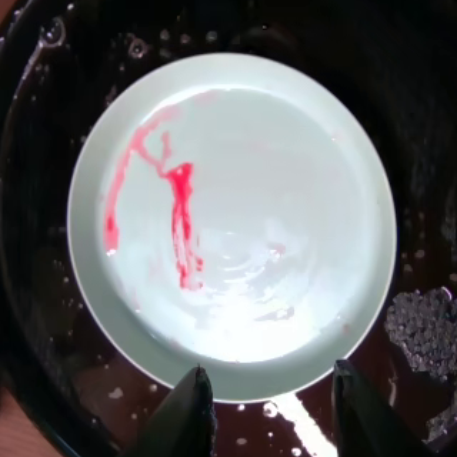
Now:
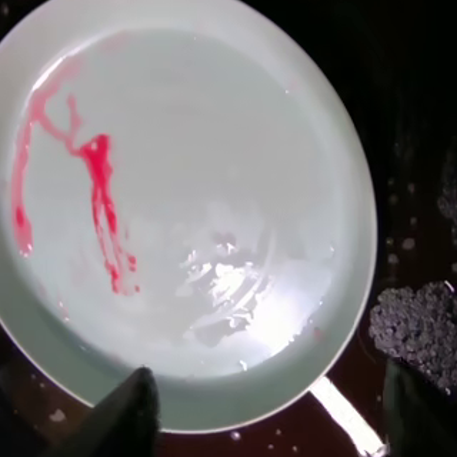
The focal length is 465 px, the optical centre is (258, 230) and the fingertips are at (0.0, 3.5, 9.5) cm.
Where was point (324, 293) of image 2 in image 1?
[351, 295]
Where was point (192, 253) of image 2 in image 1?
[249, 258]
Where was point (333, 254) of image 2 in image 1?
[360, 265]
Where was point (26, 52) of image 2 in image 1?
[137, 100]
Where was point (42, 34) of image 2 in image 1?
[152, 88]
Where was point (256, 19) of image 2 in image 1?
[314, 86]
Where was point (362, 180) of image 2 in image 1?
[386, 208]
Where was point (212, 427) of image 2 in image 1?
[252, 398]
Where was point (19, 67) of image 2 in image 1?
[129, 110]
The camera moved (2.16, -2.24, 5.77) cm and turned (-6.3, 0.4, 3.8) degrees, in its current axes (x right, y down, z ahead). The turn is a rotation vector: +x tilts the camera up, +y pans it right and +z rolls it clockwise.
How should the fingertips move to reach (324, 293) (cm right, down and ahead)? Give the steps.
Match in image 1: (351, 295)
Lens distortion: small
Corrected for the turn = (351, 295) rotated by (6.3, -0.4, -3.8) degrees = (349, 237)
Disparity in y = 237 - 293 = -56 px
Pixels from centre = 237 - 230 = 7 px
Depth = (focal length × move down - pixels from centre × move ahead) / disparity = (465 × (-2.24) - 7 × 5.77) / (-56) = (-1041.6 - 40.39) / (-56) = -1081.99 / (-56) = 19.3 cm
Right of the camera = (x - centre x) × depth / focal length = (324 - 258) × 19.3 / 465 = 2.7 cm
Down from the camera = (y - centre y) × depth / focal length = (293 - 230) × 19.3 / 465 = 2.6 cm
From the fingertips = (right, down, depth) - fingertips = (2.7, 2.6, 19.3) - (0.0, 3.5, 9.5) = (2.7, -0.9, 9.8) cm
Between the fingers? no
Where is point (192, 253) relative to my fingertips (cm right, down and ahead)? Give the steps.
Match in image 1: (249, 258)
Lens distortion: small
Corrected for the turn = (249, 258) rotated by (6.3, -0.4, -3.8) degrees = (246, 207)
Disparity in x = 246 - 192 = 54 px
Pixels from centre = 246 - 258 = -12 px
Depth = (focal length × move right - pixels from centre × move ahead) / disparity = (465 × 2.16 - (-12) × 5.77) / 54 = (1004.4 - (-69.24)) / 54 = 1073.64 / 54 = 19.9 cm
Right of the camera = (x - centre x) × depth / focal length = (192 - 258) × 19.9 / 465 = -2.8 cm
Down from the camera = (y - centre y) × depth / focal length = (253 - 230) × 19.9 / 465 = 1.0 cm
From the fingertips = (right, down, depth) - fingertips = (-2.8, 1.0, 19.9) - (0.0, 3.5, 9.5) = (-2.8, -2.5, 10.4) cm
Between the fingers? no
